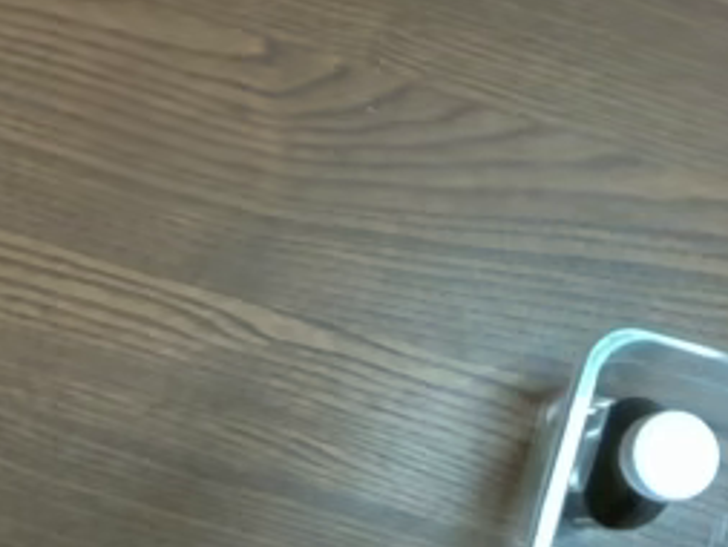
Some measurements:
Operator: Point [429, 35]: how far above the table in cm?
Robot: It's 0.0 cm up.
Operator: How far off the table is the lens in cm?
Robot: The camera is at 41.9 cm.
